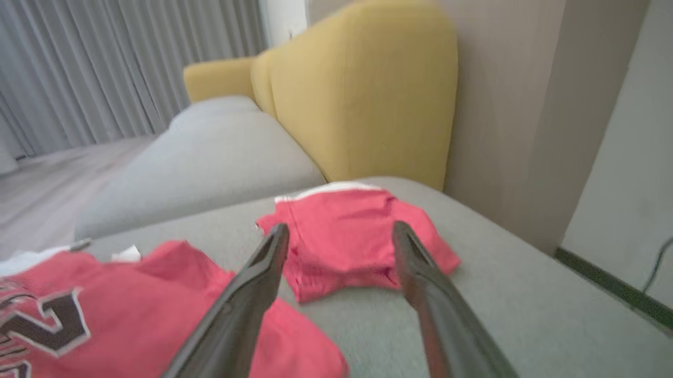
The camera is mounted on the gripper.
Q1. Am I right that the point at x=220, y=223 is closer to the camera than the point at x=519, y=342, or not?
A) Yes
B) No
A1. B

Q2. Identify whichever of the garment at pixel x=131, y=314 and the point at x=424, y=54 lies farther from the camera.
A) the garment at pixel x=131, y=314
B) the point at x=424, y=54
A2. B

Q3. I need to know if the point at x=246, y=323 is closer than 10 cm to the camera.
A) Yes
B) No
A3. A

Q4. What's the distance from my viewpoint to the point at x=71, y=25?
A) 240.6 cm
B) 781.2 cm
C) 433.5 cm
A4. A

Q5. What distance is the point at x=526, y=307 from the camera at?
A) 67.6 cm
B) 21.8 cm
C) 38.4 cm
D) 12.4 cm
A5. B

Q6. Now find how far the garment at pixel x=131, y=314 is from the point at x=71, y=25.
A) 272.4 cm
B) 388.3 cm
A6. B

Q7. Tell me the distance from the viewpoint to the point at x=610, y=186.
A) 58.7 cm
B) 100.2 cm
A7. A

